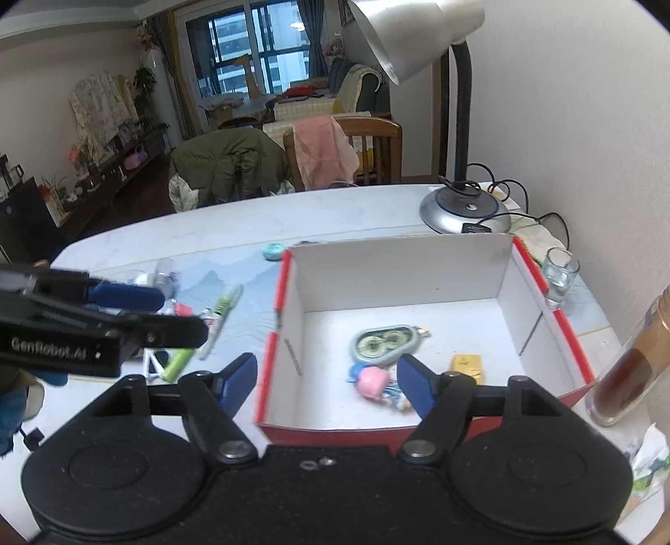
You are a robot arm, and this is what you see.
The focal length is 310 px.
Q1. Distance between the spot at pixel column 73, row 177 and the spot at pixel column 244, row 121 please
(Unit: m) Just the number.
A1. 1.99

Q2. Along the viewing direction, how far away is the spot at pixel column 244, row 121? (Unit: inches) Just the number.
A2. 117

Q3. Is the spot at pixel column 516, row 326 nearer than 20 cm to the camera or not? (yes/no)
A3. no

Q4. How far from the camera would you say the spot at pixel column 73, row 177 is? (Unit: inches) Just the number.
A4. 91

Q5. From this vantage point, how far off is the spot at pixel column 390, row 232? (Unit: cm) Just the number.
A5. 53

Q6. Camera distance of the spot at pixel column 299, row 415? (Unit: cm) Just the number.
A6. 31

